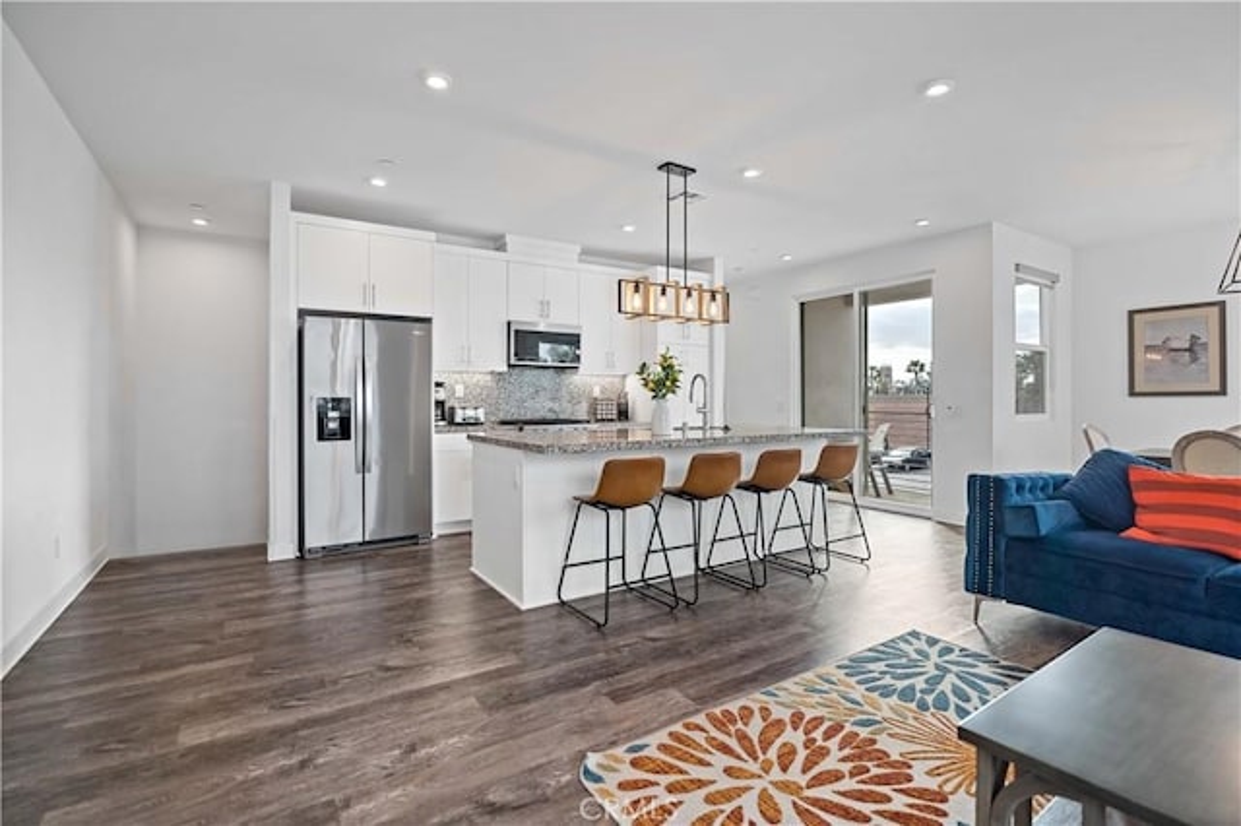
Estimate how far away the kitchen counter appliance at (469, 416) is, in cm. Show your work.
Edge pixels: (449, 415), (485, 416)
Real size ≈ 34.8 cm
Apparent size = √((485 - 449)² + (416 - 415)²) = 36 px
Focal length ≈ 610 px
Distance = focal length × real size / apparent size = 610 × 34.8 / 36 = 589.7 cm
